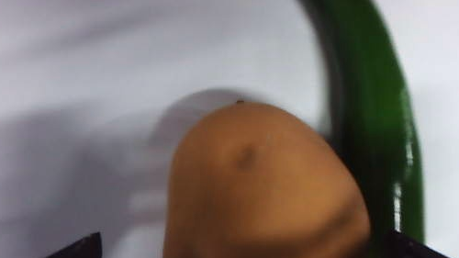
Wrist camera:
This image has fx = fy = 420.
For the jaws to point directly at the potato, the camera frame direction is up.
